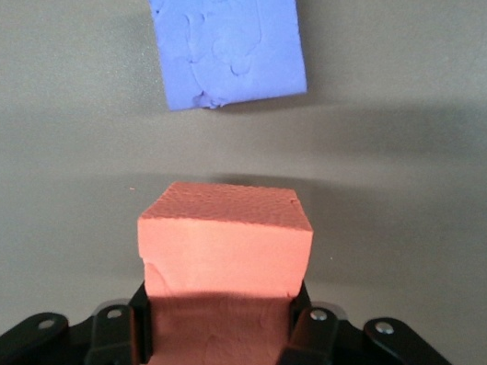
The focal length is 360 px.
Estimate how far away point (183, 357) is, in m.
0.131
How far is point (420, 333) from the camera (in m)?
0.229
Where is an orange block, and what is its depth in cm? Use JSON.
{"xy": [225, 255], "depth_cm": 12.6}
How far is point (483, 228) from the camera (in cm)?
21.3
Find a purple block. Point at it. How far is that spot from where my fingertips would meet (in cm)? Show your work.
Where the fingertips would meet: at (226, 296), depth ~ 16.4 cm
Purple block: at (227, 28), depth ~ 14.9 cm
Ahead = object depth - fingertip depth = 14.9 - 16.4 = -1.5 cm
Right of the fingertips ~ 0.2 cm
Down from the fingertips ~ -11.9 cm
Total distance = sqrt(ahead**2 + right**2 + down**2) = sqrt((-1.5)**2 + 0.2**2 + (-11.9)**2) = 12.0 cm
